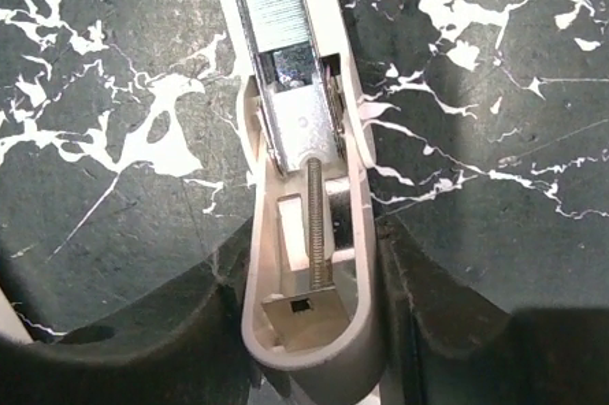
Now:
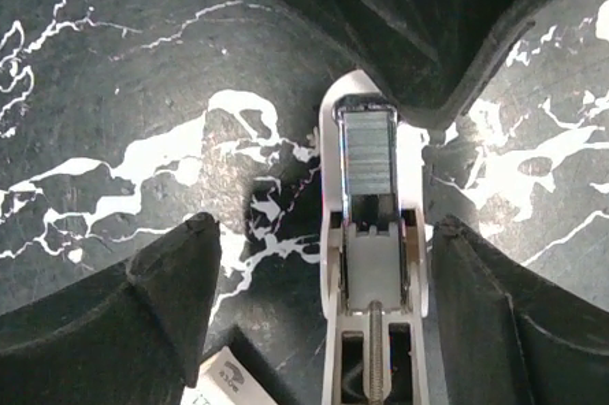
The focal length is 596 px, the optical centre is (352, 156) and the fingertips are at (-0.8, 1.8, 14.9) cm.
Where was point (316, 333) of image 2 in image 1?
[59, 232]
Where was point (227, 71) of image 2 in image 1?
out of view
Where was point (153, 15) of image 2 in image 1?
out of view
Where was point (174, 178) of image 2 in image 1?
out of view
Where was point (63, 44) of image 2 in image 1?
out of view
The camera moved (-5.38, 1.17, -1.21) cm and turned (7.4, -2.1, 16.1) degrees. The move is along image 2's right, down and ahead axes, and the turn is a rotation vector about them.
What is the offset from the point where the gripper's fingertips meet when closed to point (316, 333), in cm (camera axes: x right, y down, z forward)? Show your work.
Match in image 1: (59, 232)
Lens distortion: small
Corrected for the turn = (59, 232) rotated by (-7.4, 2.1, -16.1) degrees = (120, 387)
Disparity in x = 120 - 316 = -196 px
Pixels from centre = 120 - 352 = -232 px
Depth = (focal length × move right - pixels from centre × move ahead) / disparity = (596 × (-5.38) - (-232) × (-1.21)) / (-196) = (-3206.48 - 280.72) / (-196) = -3487.2 / (-196) = 17.8 cm
Right of the camera = (x - centre x) × depth / focal length = (316 - 352) × 17.8 / 596 = -1.1 cm
Down from the camera = (y - centre y) × depth / focal length = (333 - 156) × 17.8 / 596 = 5.3 cm
Offset = (right, down, depth) - fingertips = (-1.1, 5.3, 17.8) - (-0.8, 1.8, 14.9) = (-0.3, 3.5, 2.9) cm
Is that point where the fingertips would close? no
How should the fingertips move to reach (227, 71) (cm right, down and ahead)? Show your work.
Match in image 1: out of view, so can't triangulate
Estimated depth ≈ 16.9 cm
Right of the camera = (x - centre x) × depth / focal length = (227 - 352) × 16.9 / 596 = -3.5 cm
Down from the camera = (y - centre y) × depth / focal length = (71 - 156) × 16.9 / 596 = -2.4 cm
Offset = (right, down, depth) - fingertips = (-3.5, -2.4, 16.9) - (-0.8, 1.8, 14.9) = (-2.7, -4.2, 2.0) cm
Is that point where the fingertips would close? no
